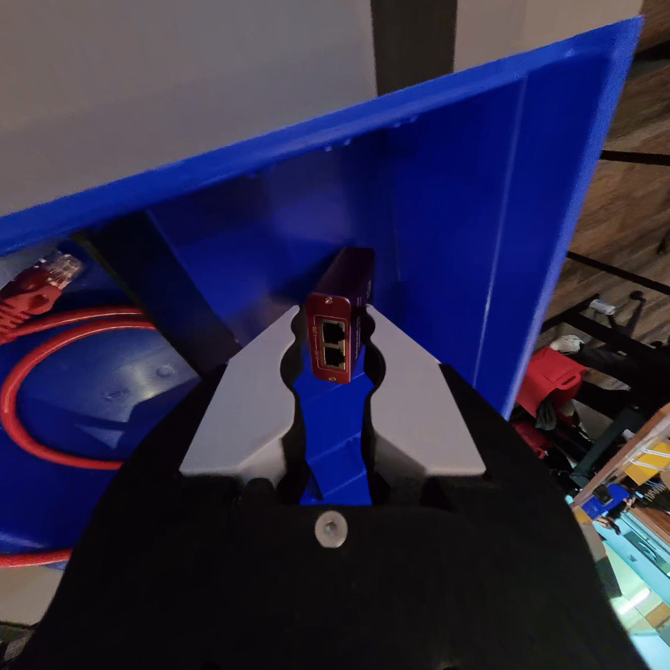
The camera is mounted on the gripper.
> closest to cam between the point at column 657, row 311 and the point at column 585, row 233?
The point at column 585, row 233
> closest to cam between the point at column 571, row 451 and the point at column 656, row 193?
The point at column 656, row 193
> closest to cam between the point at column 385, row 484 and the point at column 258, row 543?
The point at column 258, row 543
